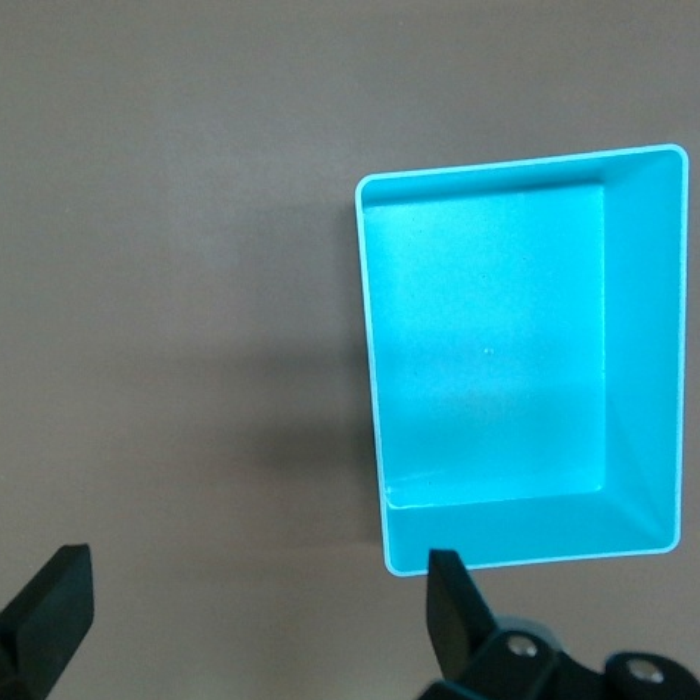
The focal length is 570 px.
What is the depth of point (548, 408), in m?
0.542
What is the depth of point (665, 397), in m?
0.452
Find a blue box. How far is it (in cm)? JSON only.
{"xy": [523, 280], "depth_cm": 52.1}
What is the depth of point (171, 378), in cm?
54.2
